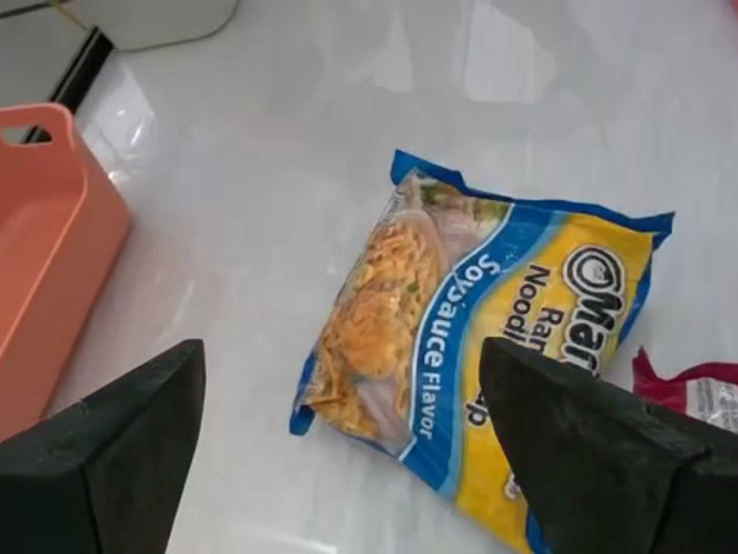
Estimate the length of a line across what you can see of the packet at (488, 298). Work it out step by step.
Physical size ≈ 11.9 cm
Opposite edges: (414, 471), (531, 200)
Size in the image = √((531 - 414)² + (471 - 200)²) = 295 px
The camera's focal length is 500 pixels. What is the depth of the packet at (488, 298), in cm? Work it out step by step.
Depth = focal length · physical size / size in the image = 500 · 11.9 / 295 = 20.2 cm
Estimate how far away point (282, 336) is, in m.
0.247
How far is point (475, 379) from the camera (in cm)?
18.0
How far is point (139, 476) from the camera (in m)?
0.074
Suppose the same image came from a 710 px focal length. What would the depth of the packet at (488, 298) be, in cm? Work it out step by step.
Depth = focal length · physical size / size in the image = 710 · 11.9 / 295 = 28.6 cm
